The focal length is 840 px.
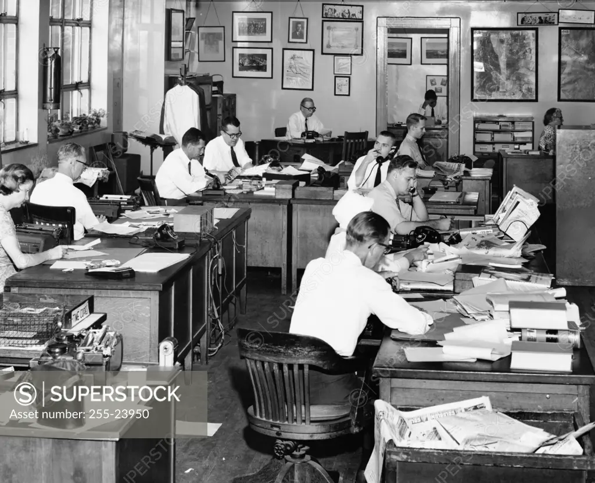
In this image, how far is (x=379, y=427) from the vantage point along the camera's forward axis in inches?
117

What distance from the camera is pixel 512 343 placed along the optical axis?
10.3ft

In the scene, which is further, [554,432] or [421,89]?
[421,89]

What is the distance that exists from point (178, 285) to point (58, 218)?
3.26ft

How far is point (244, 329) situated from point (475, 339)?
2.98ft

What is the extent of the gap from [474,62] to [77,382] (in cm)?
1216

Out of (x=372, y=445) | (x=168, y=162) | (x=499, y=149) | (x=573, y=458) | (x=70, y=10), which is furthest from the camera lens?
(x=499, y=149)

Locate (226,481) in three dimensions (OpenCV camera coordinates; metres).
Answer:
(-0.33, 1.13, 3.97)

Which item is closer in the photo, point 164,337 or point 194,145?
point 164,337

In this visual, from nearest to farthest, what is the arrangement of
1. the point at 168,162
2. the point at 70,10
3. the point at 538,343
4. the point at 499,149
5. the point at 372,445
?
the point at 538,343 → the point at 372,445 → the point at 168,162 → the point at 70,10 → the point at 499,149

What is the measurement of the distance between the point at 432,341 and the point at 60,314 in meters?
1.46

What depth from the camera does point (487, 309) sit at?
366 cm

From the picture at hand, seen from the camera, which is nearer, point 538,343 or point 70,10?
point 538,343

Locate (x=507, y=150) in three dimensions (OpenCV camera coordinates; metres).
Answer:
(3.21, -1.38, 12.83)

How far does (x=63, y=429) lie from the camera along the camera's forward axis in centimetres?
268

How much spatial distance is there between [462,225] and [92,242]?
280 centimetres

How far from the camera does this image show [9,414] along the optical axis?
2756mm

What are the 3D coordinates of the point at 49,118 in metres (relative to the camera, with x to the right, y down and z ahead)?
(-2.82, -1.40, 9.58)

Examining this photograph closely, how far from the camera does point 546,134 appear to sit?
1213 cm

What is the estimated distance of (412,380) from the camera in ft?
10.4

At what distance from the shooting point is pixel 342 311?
3592 millimetres

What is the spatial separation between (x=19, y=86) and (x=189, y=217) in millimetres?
4136

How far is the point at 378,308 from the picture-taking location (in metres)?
3.52
